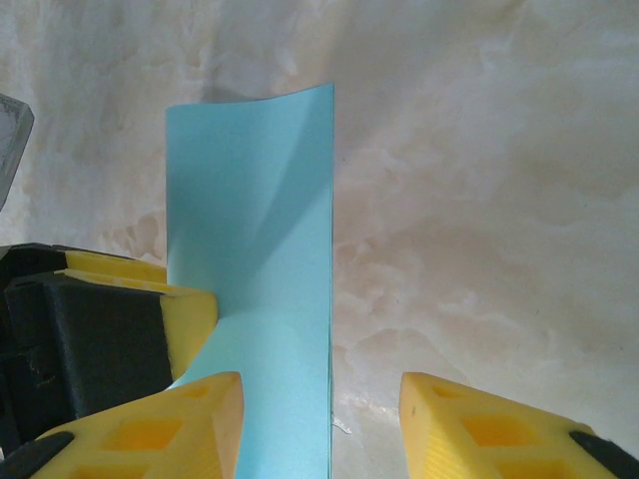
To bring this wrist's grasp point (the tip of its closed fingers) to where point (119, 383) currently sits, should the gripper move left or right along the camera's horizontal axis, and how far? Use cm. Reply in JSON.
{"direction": "left", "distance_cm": 7.2}

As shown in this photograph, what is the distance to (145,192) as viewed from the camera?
0.24 metres

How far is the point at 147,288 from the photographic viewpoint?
6.13 inches

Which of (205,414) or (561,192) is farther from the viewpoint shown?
(561,192)

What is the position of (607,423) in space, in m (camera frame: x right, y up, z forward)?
(0.075, -0.047, 0.102)

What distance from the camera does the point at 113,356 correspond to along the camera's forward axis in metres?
0.14

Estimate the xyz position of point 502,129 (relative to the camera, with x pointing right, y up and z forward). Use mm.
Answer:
(54, 34, 115)

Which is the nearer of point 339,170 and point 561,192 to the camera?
point 561,192

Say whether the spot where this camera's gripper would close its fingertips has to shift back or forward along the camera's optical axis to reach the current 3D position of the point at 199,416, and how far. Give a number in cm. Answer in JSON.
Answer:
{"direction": "back", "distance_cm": 2.4}

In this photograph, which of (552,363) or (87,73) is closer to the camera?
(552,363)

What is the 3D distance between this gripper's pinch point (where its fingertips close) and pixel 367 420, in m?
0.07

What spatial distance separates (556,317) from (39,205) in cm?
41.5

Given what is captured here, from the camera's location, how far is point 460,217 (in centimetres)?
12.4

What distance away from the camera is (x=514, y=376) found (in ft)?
0.38

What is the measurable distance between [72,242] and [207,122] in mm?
193

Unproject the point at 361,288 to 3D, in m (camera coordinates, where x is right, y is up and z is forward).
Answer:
(0.016, -0.017, 0.147)

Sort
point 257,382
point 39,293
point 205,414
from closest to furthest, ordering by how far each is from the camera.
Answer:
point 205,414 → point 39,293 → point 257,382

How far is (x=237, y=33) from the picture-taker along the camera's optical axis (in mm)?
185

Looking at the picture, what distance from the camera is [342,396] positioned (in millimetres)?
154

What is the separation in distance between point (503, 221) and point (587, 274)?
0.03 metres

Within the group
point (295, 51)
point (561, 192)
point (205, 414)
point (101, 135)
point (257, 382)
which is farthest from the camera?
point (101, 135)

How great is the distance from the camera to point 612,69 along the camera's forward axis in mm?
99

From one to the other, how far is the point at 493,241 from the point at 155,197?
0.19 meters

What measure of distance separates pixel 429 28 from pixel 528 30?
31 millimetres

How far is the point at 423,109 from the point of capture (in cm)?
13.0

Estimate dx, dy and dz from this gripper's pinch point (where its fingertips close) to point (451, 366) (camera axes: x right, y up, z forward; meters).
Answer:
(0.042, -0.005, 0.034)

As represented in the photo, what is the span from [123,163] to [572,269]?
25.7cm
